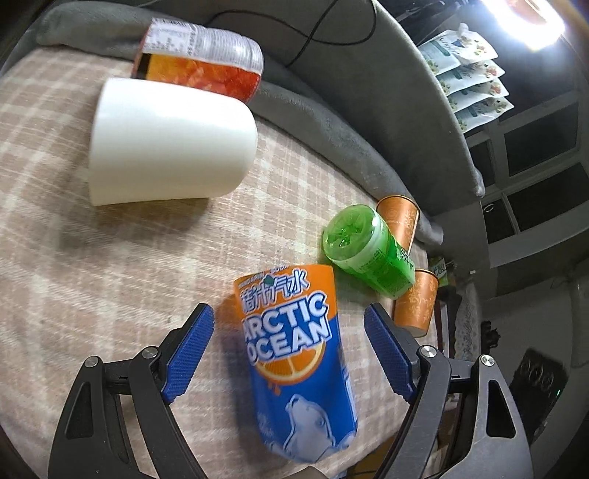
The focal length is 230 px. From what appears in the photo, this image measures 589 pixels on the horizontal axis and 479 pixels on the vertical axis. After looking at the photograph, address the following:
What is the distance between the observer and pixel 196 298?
0.136 metres

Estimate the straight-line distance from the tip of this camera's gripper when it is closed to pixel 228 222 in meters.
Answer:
0.081

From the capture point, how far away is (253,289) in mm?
117

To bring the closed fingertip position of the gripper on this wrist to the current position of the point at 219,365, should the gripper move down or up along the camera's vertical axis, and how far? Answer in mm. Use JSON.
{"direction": "down", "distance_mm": 45}

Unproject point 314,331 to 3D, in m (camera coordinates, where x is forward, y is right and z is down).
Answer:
(0.109, 0.012, 0.044)

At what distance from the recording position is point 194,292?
0.136m

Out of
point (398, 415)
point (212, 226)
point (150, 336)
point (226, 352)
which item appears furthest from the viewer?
point (398, 415)

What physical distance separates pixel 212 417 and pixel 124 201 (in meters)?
0.145

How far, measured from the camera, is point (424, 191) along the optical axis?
1.334ft

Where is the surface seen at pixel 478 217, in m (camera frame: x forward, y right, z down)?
(0.465, 0.525, -0.077)

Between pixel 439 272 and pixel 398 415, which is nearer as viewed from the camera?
pixel 398 415

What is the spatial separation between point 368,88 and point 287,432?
34.7 centimetres

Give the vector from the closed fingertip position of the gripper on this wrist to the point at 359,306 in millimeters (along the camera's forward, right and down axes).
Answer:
(119, 81, 36)

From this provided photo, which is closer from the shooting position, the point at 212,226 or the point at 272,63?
the point at 212,226

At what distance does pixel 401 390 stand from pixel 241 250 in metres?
0.142

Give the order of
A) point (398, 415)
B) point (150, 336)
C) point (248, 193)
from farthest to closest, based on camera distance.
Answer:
point (398, 415)
point (248, 193)
point (150, 336)

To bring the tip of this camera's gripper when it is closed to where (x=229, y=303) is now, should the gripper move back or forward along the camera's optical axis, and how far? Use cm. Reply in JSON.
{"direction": "forward", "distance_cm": 2.1}

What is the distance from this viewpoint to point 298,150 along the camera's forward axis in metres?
0.260

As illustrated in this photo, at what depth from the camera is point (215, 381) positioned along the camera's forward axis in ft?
0.406

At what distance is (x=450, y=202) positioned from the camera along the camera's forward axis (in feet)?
1.405

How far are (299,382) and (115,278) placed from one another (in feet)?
0.392

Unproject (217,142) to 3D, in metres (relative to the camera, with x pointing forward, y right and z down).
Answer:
(0.106, -0.038, -0.054)

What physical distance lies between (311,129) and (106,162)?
231mm

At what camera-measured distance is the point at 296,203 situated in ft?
0.750

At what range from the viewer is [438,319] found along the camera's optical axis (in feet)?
2.101

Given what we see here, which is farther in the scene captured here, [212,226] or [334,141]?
[334,141]

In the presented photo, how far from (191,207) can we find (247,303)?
0.276 feet
